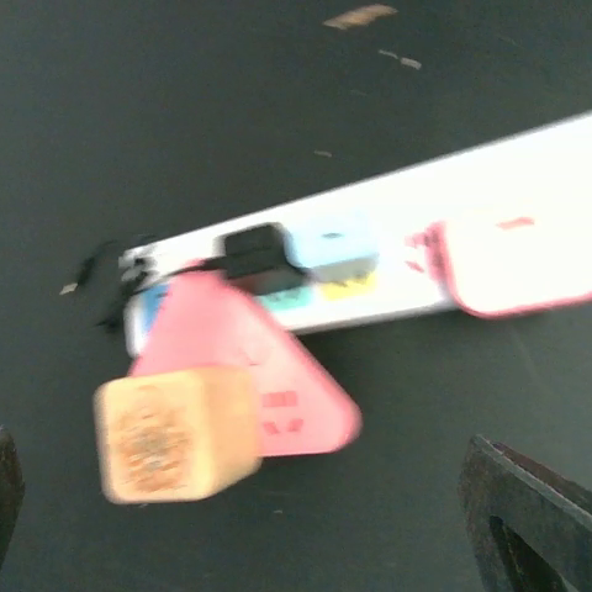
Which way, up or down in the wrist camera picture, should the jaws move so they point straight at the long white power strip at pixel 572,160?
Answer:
up
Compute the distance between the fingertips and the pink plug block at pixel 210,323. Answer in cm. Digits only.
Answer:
18
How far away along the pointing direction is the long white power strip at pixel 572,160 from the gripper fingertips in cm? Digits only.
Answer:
17
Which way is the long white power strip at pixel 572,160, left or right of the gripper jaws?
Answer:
right
